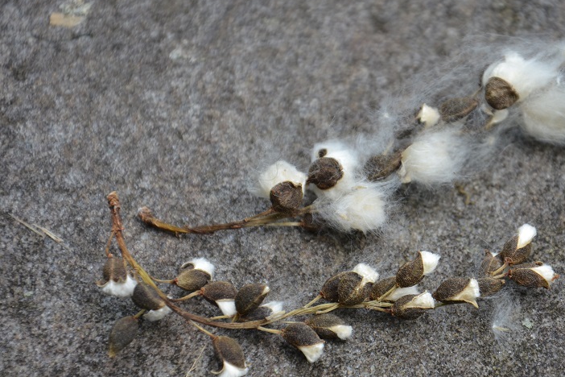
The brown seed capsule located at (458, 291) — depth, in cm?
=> 18.2 cm from the camera.
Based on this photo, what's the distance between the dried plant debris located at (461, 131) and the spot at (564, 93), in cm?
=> Around 2.3 cm, point to point.
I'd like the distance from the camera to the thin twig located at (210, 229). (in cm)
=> Approximately 19.3 cm.
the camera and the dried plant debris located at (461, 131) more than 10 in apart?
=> No.
